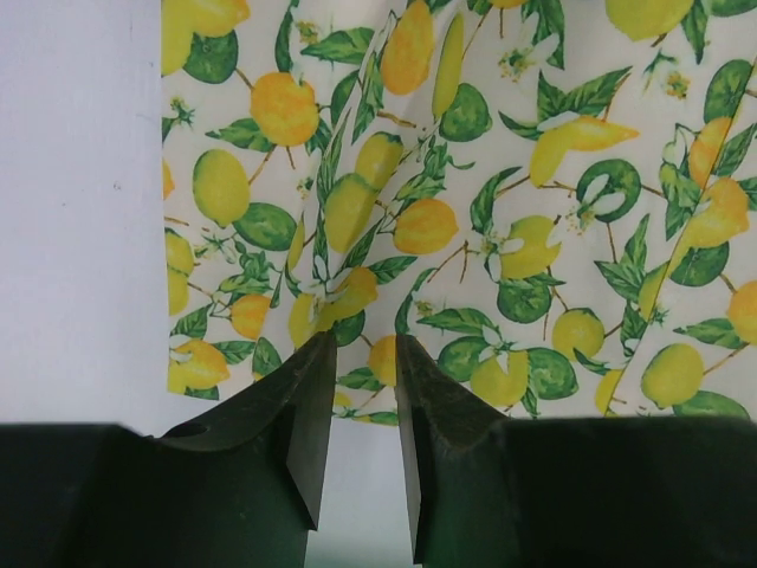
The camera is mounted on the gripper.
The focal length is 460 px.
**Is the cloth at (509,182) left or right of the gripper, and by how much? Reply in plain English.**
The sideways correction needed to align the end effector with the cloth at (509,182) is 5.3 centimeters to the right.

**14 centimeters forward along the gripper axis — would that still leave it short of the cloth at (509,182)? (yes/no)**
No

